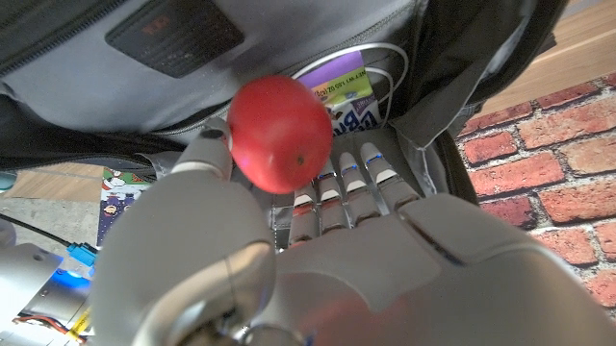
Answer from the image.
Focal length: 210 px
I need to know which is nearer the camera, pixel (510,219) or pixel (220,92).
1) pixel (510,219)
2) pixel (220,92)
2
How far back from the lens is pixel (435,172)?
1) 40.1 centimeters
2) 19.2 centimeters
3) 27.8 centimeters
2
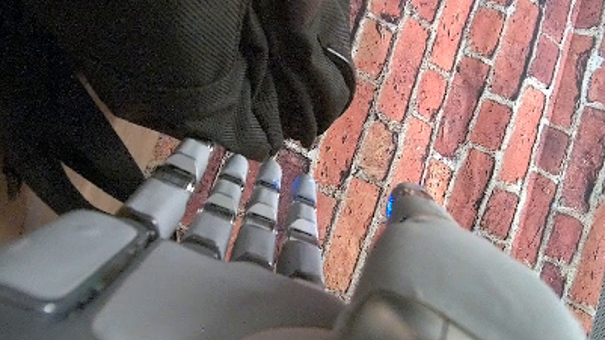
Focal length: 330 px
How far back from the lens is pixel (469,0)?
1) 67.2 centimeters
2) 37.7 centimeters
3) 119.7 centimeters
1
